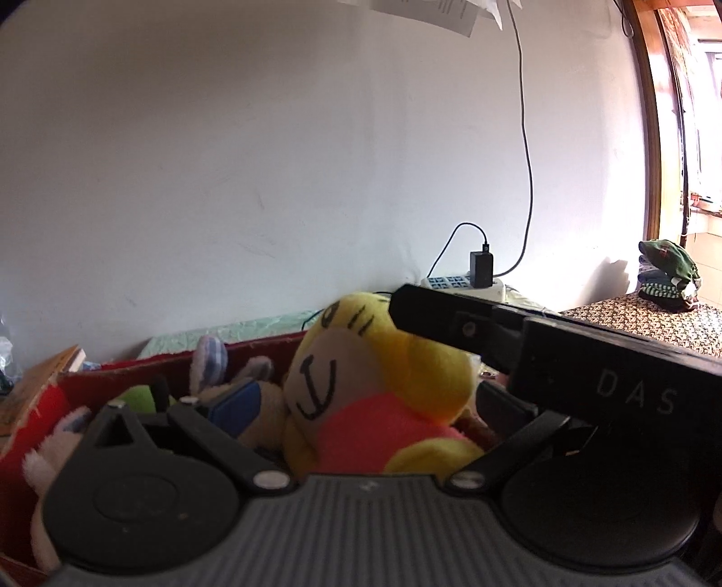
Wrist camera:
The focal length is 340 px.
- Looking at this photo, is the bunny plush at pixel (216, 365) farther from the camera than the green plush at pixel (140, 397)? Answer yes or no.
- yes
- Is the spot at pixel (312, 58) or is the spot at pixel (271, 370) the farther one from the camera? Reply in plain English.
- Between the spot at pixel (312, 58) and the spot at pixel (271, 370), the greater distance from the camera belongs to the spot at pixel (312, 58).
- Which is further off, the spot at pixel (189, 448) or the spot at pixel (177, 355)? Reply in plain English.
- Comparing the spot at pixel (189, 448) with the spot at pixel (177, 355), the object at greater depth is the spot at pixel (177, 355).
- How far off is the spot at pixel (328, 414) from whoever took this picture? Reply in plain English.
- The camera sees the spot at pixel (328, 414) at a depth of 6.2 inches.
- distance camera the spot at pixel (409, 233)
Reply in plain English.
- Relative to the camera, the spot at pixel (409, 233) sits at a depth of 28.1 inches.
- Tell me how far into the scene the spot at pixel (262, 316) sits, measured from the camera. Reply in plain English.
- The distance between the camera and the spot at pixel (262, 316) comes out to 26.0 inches.
